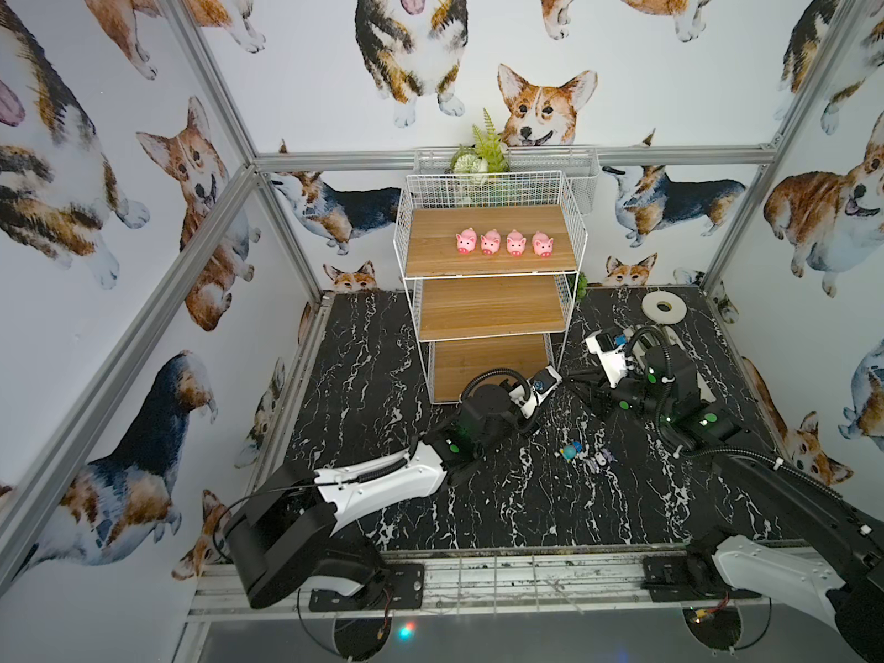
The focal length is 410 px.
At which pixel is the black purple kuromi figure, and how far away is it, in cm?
(602, 458), 87.9 cm
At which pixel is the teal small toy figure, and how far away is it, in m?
(569, 452), 0.899 m
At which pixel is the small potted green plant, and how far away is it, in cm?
(583, 281), 105.3 cm
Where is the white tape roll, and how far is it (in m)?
(659, 305), 1.199 m
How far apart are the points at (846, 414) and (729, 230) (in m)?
0.538
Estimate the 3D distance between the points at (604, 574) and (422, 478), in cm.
45.0
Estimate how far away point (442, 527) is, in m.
0.827
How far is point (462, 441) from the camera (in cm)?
61.5
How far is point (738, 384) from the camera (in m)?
1.035
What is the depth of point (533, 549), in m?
0.803
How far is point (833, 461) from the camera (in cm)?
83.3
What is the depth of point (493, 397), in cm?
61.6
